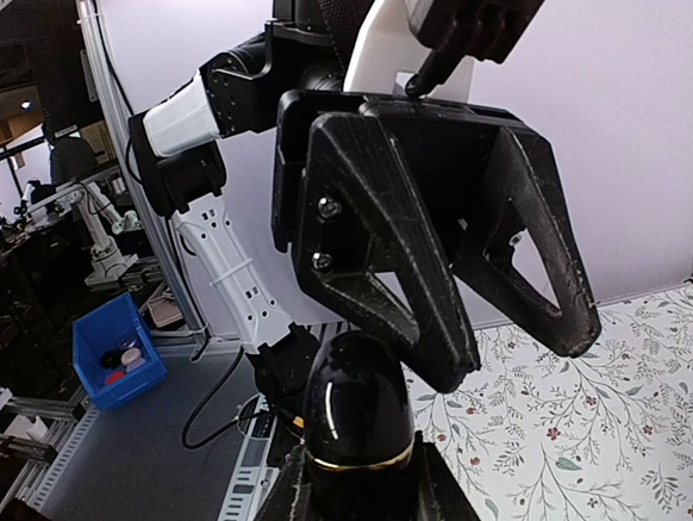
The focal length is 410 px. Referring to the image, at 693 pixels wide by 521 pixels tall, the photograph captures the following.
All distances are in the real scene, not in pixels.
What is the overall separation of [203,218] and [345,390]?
0.408m

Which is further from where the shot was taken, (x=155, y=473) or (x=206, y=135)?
(x=155, y=473)

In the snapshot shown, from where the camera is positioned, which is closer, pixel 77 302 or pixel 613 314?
pixel 613 314

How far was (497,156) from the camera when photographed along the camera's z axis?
13.7cm

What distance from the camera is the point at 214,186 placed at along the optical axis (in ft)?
1.500

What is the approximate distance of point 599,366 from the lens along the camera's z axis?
492 mm

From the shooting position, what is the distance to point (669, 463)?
32.4 cm

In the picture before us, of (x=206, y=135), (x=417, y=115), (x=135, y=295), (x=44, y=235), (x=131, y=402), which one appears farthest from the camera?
(x=44, y=235)

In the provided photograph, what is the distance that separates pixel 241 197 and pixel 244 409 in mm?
343

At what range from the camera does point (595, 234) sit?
2.024 ft

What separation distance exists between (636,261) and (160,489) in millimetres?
884

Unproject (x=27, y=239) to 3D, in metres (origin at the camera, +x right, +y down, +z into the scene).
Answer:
(-2.687, -0.165, 2.695)

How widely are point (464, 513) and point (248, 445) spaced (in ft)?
1.758

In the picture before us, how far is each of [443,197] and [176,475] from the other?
55.2 centimetres

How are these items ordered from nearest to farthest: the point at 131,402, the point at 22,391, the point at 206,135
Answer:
1. the point at 206,135
2. the point at 131,402
3. the point at 22,391

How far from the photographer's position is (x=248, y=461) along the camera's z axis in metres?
0.497

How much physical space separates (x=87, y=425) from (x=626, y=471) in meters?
0.847

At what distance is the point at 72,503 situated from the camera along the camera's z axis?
44.9 cm

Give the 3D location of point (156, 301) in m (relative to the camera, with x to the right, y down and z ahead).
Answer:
(-0.479, 0.103, 0.947)

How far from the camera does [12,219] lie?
9.169 feet

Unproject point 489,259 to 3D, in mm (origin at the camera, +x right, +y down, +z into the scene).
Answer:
(55, 0, 150)

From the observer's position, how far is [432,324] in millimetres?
90

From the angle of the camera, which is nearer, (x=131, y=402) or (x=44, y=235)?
(x=131, y=402)
